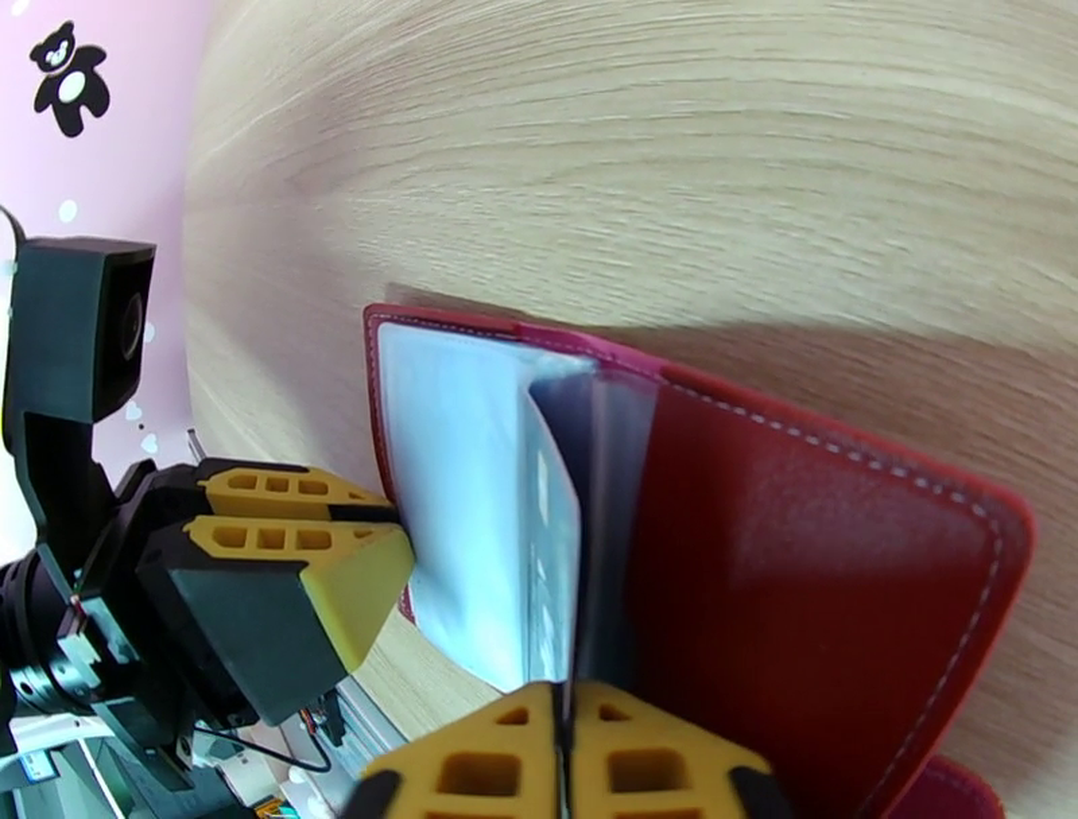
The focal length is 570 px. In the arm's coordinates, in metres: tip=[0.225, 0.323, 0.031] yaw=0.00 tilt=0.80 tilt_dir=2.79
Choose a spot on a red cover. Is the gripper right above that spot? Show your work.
Red cover: pixel (825, 578)
Going straight down, the gripper lands at: (643, 654)
Gap right in the picture ~ 0.033 m
Gap up in the picture ~ 0.028 m
Picture right, in the arm's axes = (cos(yaw), sin(yaw)) = (cos(0.00), sin(0.00)) = (1.000, 0.000)
Picture up, in the arm's axes = (-sin(yaw), cos(yaw)) = (0.000, 1.000)
Move = gap right * picture right + gap up * picture up = 0.033 * (1.000, 0.000) + 0.028 * (0.000, 1.000) = (0.033, 0.028) m
Goal = tip + move = (0.225, 0.323) + (0.033, 0.028) = (0.258, 0.351) m
Distance to move = sqrt(0.033**2 + 0.028**2) = 0.043 m
Lined up (within 0.02 m)? 0.043 >= 0.02, so no
